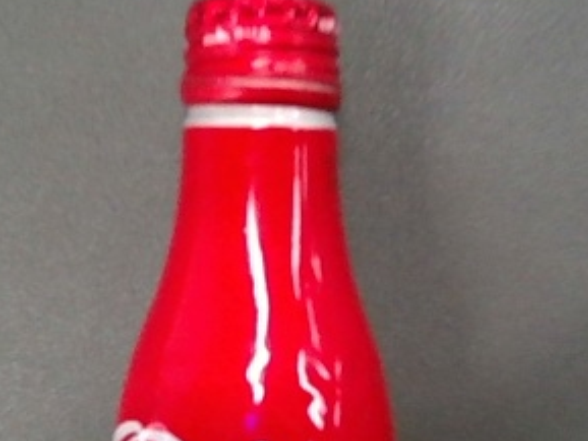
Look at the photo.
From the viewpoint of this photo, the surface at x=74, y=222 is 6.7 inches away.
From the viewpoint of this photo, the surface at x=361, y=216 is 6.5 inches away.
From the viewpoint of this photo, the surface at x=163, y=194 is 6.7 inches away.
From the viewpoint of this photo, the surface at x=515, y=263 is 6.4 inches away.
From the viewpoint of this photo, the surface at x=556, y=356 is 6.4 inches away.
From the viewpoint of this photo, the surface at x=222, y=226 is 4.9 inches away.
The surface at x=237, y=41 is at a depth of 5.0 inches.
